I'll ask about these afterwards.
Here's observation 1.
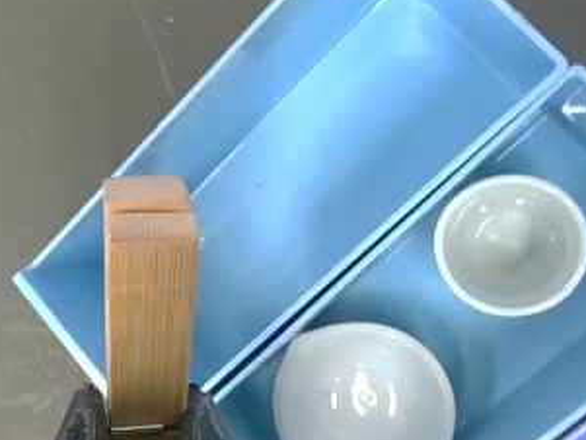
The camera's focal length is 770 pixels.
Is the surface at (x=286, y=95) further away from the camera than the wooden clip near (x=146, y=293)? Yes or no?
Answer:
yes
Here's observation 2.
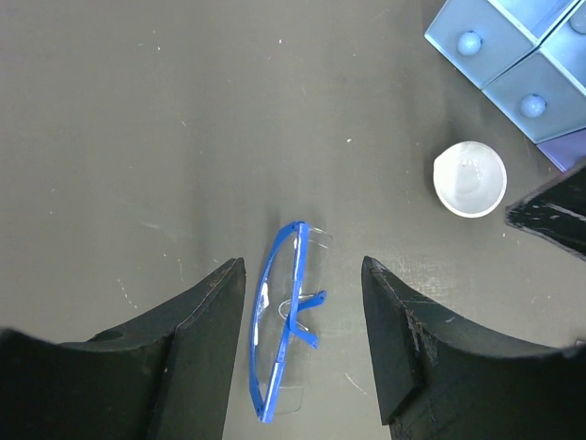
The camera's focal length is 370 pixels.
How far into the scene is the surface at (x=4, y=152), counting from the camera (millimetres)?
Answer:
303 mm
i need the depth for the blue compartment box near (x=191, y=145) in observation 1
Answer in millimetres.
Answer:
274 mm
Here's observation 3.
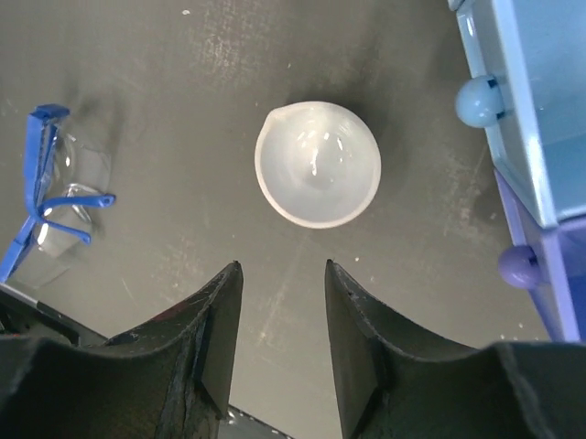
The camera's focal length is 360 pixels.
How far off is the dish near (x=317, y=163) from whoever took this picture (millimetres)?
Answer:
189 mm
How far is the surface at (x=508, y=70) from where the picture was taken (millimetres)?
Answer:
97 mm
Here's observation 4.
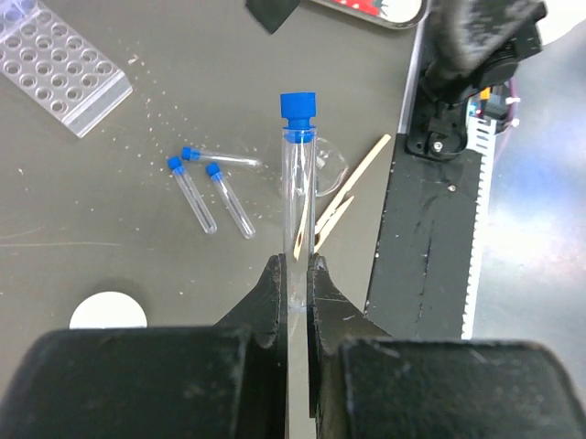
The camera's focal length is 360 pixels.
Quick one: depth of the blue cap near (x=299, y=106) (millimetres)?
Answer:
122 mm
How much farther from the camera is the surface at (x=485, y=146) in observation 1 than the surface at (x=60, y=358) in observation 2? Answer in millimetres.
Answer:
184 mm
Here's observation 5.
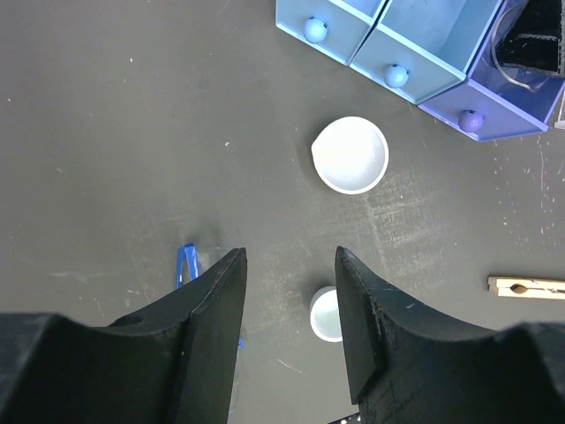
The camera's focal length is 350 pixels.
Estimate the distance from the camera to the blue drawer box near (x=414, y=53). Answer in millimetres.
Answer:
242 mm
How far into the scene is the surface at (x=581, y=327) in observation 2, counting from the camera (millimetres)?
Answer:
339 mm
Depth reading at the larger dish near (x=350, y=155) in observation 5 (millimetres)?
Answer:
303 mm
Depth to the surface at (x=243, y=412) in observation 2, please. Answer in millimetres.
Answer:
312 mm
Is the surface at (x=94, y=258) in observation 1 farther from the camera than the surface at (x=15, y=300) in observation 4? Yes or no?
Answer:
no
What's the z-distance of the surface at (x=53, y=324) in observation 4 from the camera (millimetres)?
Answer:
333 mm
